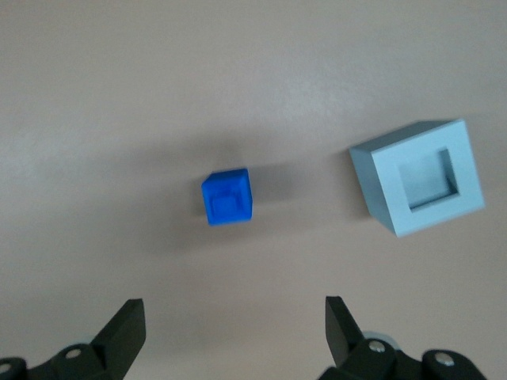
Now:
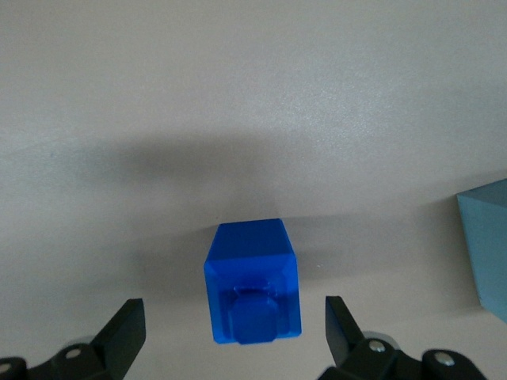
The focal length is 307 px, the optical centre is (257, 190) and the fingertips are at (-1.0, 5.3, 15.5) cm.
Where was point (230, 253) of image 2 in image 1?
[213, 178]
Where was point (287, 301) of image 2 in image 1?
[239, 197]
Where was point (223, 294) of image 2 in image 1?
[210, 197]
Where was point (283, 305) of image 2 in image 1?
[237, 199]
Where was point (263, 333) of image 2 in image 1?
[230, 213]
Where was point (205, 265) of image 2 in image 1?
[202, 186]
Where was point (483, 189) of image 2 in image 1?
[363, 143]
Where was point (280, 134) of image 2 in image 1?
[242, 119]
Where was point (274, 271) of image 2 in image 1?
[235, 184]
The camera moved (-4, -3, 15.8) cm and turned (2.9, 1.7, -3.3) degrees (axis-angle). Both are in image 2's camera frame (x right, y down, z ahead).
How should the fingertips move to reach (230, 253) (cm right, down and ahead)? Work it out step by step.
In image 1: (213, 178)
Lens distortion: small
Without the rotation = (213, 178) rotated by (-2.9, -1.7, 3.3) degrees = (204, 191)
Disparity in y = 191 − 253 = -62 px
Pixels from centre = 191 − 190 = 1 px
Depth = (focal length × move down − pixels from centre × move ahead) / disparity = (307 × (-3) − 1 × 15.8) / (-62) = (-921 − 15.8) / (-62) = -936.8 / (-62) = 15.1 cm
Right of the camera = (x − centre x) × depth / focal length = (230 − 257) × 15.1 / 307 = -1.3 cm
Down from the camera = (y − centre y) × depth / focal length = (253 − 190) × 15.1 / 307 = 3.1 cm
From the fingertips = (right, down, depth) − fingertips = (-1.3, 3.1, 15.1) − (-1.0, 5.3, 15.5) = (-0.3, -2.2, -0.4) cm
Between the fingers? no
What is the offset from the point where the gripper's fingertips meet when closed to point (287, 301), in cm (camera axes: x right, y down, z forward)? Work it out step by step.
In image 1: (239, 197)
Lens distortion: small
Without the rotation = (239, 197) rotated by (-2.9, -1.7, 3.3) degrees = (229, 211)
Disparity in y = 211 − 301 = -90 px
Pixels from centre = 211 − 190 = 21 px
Depth = (focal length × move down − pixels from centre × move ahead) / disparity = (307 × (-3) − 21 × 15.8) / (-90) = (-921 − 331.8) / (-90) = -1252.8 / (-90) = 13.9 cm
Right of the camera = (x − centre x) × depth / focal length = (287 − 257) × 13.9 / 307 = 1.4 cm
Down from the camera = (y − centre y) × depth / focal length = (301 − 190) × 13.9 / 307 = 5.0 cm
From the fingertips = (right, down, depth) − fingertips = (1.4, 5.0, 13.9) − (-1.0, 5.3, 15.5) = (2.4, -0.3, -1.6) cm
Between the fingers? maybe
